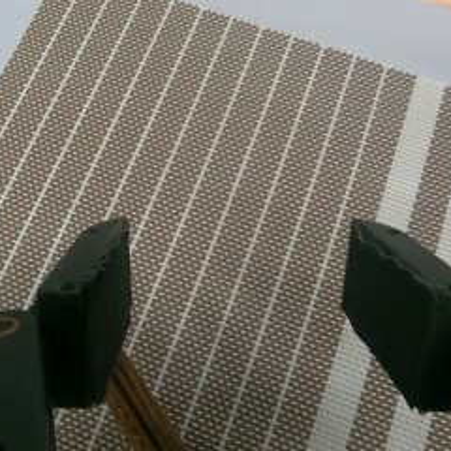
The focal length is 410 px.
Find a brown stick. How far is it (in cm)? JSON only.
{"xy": [143, 419], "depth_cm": 9.5}
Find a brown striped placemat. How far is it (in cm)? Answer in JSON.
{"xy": [173, 117], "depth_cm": 15.3}
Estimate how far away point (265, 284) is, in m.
0.138
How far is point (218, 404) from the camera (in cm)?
12.9
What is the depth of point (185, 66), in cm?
15.9
